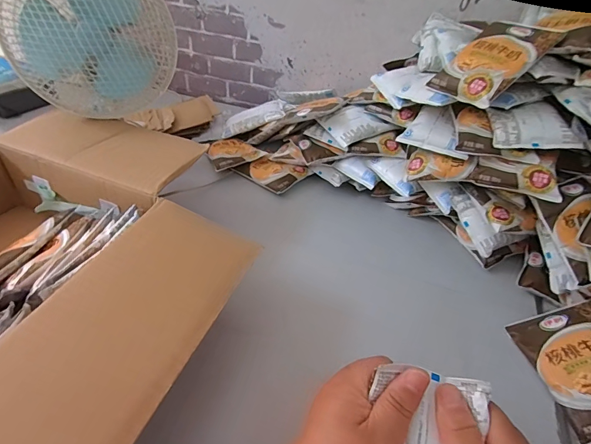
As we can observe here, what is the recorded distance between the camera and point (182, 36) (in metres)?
0.846

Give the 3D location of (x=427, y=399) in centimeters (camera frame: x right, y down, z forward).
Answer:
(9.7, 13.0, 26.7)

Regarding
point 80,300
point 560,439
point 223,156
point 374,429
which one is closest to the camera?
point 374,429

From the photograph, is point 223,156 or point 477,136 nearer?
point 477,136

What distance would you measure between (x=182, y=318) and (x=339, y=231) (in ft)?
1.067

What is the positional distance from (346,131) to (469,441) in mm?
456

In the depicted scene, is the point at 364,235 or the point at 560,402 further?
the point at 364,235

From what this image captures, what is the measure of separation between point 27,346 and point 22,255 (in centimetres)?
16.0

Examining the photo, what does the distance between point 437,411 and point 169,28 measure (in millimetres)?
576

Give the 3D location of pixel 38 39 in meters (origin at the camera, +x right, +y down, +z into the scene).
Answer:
(-0.318, -0.226, 0.450)

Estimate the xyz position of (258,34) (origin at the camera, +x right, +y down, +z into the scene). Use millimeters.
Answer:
(-80, -407, 789)

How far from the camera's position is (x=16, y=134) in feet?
1.720

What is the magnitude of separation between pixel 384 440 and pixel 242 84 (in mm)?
816

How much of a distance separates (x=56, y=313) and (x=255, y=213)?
0.331 metres

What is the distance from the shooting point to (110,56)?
0.484m

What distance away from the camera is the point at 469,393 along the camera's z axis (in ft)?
0.874

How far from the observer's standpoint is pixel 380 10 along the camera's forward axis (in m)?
0.691

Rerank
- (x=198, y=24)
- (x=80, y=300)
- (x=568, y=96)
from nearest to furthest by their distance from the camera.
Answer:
(x=80, y=300) → (x=568, y=96) → (x=198, y=24)

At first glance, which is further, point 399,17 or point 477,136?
point 399,17

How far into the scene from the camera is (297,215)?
23.62 inches

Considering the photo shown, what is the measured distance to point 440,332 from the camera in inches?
17.68

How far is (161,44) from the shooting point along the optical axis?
526 millimetres

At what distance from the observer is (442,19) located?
0.630 meters
